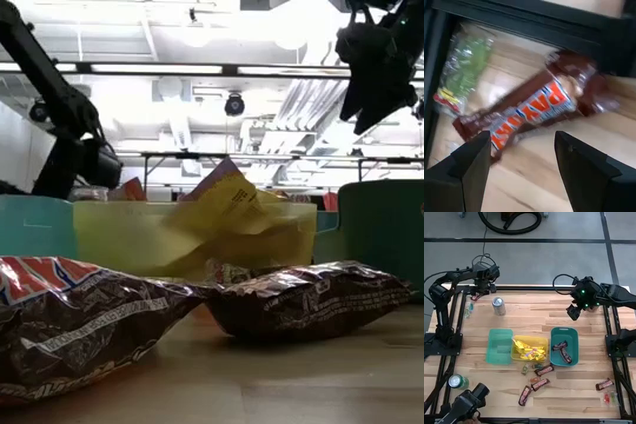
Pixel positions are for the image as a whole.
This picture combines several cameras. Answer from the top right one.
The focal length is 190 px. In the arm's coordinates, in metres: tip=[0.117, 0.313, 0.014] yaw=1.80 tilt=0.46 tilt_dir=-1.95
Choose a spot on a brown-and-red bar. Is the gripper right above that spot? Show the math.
Brown-and-red bar: pixel (533, 112)
Where the gripper would land: (533, 134)
Offset right in the picture ≈ 0.002 m
Offset up in the picture ≈ 0.016 m
Picture right, in the arm's axes = (cos(yaw), sin(yaw)) = (cos(1.80), sin(1.80)) = (-0.227, 0.974)
Picture up, in the arm's axes = (-sin(yaw), cos(yaw)) = (-0.974, -0.227)
Move = offset right * picture right + offset up * picture up = 0.002 * (-0.227, 0.974) + 0.016 * (-0.974, -0.227) = (-0.016, -0.002) m
New position = tip + move = (0.117, 0.313) + (-0.016, -0.002) = (0.101, 0.311) m
Length of the move = sqrt((-0.016)^2 + (-0.002)^2) = 0.016 m
Lined up (within 0.02 m)? 0.016 < 0.02, so yes
